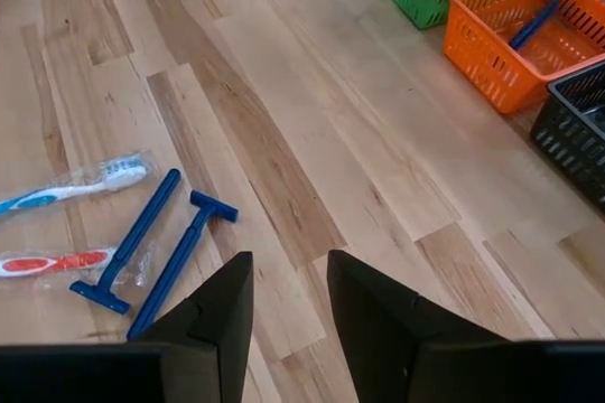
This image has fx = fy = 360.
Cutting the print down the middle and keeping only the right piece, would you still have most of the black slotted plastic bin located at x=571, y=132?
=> Yes.
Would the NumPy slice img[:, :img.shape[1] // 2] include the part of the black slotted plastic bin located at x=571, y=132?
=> No.
